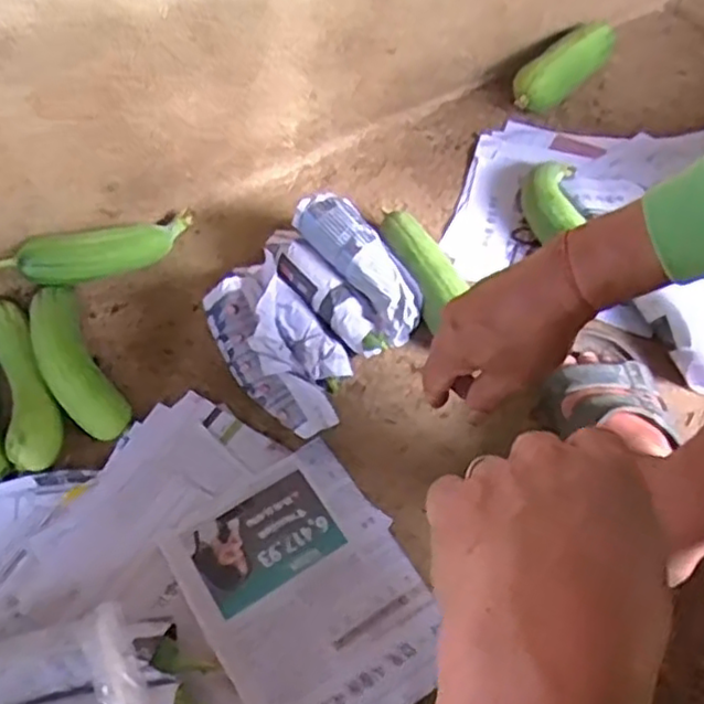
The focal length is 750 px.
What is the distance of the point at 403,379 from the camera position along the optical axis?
850mm

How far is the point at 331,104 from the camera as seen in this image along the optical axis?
0.961 metres

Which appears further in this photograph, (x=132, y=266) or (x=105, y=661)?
(x=132, y=266)

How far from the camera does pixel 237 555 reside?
2.476 ft

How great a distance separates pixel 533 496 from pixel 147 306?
729 millimetres

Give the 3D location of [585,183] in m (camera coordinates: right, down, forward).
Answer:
(0.300, -0.216, 0.962)

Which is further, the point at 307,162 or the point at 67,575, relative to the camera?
the point at 307,162

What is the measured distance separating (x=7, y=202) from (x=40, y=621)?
44.9 centimetres

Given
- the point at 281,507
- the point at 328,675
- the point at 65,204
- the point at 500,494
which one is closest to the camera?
the point at 500,494

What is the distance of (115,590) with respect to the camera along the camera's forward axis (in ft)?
2.400

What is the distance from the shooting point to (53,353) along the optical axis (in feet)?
2.684

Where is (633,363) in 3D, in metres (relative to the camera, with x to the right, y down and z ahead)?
(0.293, 0.012, 0.778)

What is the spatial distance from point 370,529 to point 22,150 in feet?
1.763

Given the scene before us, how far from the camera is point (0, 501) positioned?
798 millimetres

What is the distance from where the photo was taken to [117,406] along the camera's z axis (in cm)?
81.4

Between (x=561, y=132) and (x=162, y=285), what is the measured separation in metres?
0.574

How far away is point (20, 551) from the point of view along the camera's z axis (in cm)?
76.9

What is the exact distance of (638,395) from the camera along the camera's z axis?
2.510 feet

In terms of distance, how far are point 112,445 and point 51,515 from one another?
0.305 ft

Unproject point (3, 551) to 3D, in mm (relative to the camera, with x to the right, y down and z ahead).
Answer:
(-357, 204, 771)

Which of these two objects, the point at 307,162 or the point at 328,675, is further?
the point at 307,162

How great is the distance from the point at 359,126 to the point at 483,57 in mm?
209

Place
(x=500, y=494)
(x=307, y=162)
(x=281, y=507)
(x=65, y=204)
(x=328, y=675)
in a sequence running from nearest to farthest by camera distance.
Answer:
1. (x=500, y=494)
2. (x=328, y=675)
3. (x=281, y=507)
4. (x=65, y=204)
5. (x=307, y=162)
